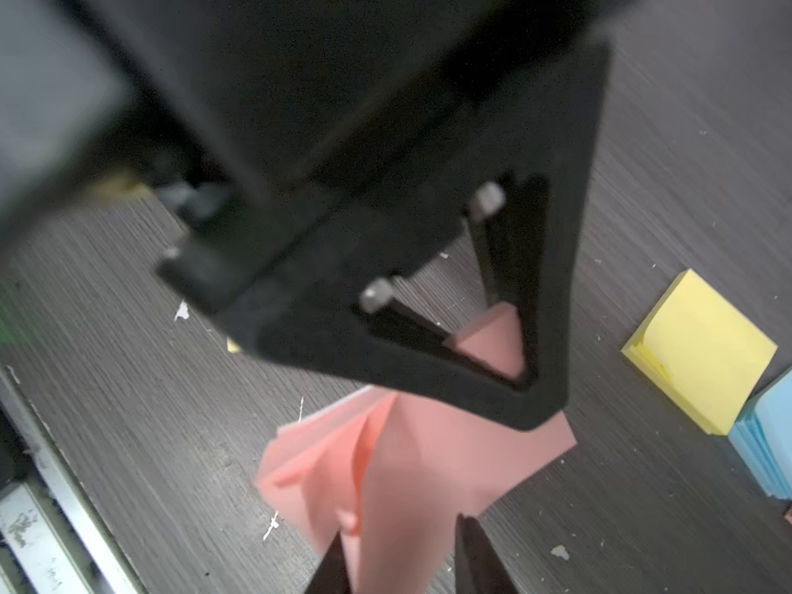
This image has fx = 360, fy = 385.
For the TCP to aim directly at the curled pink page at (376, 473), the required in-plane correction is 0.01 meters to the left and 0.02 meters up.
